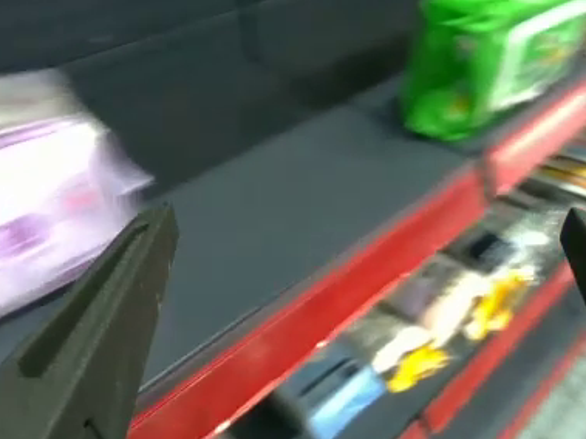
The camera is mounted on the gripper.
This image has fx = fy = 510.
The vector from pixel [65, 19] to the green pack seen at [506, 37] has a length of 375 mm.
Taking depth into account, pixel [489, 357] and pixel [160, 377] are 626 mm apart.
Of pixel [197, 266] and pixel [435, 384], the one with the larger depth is pixel [435, 384].
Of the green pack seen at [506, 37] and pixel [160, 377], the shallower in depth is pixel [160, 377].
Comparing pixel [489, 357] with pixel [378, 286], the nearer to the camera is pixel [378, 286].
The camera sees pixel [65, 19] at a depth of 478 mm.
